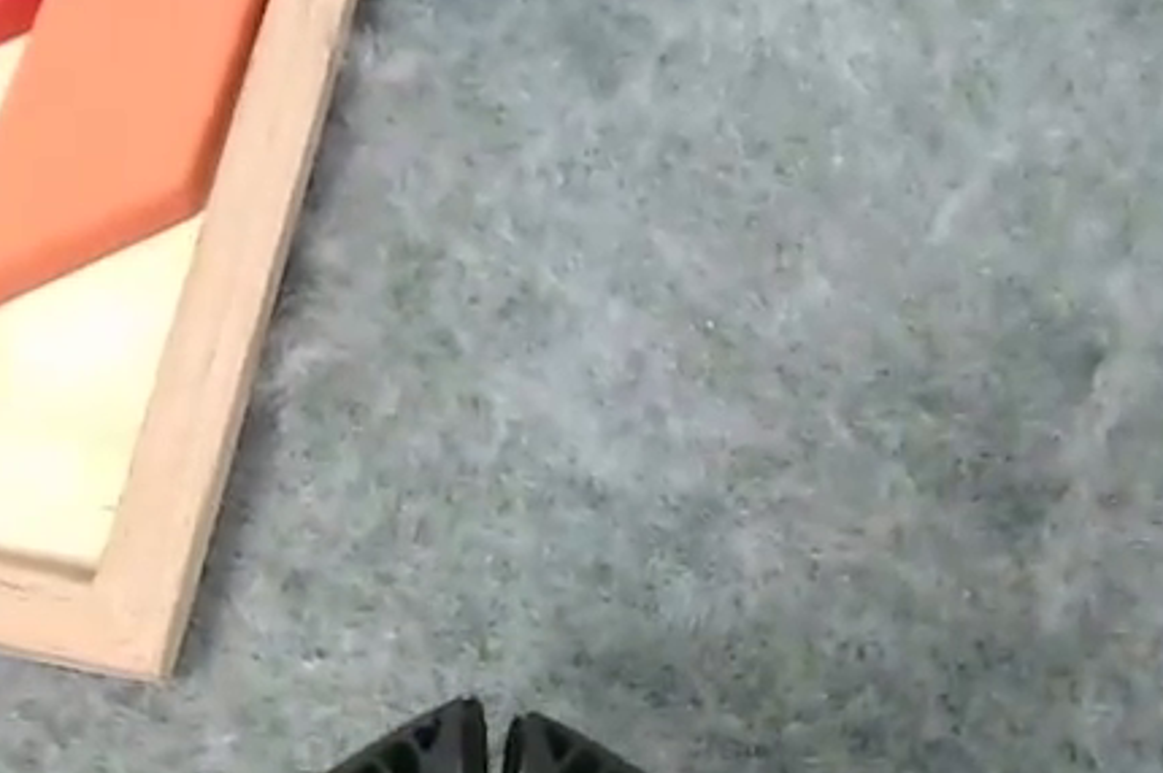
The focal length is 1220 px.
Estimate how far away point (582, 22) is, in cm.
18.6
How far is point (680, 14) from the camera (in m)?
0.19
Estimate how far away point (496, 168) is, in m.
0.18
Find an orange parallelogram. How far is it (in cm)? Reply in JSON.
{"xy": [114, 106], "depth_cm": 16.4}
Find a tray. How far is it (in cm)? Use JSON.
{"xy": [206, 431], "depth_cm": 15.7}
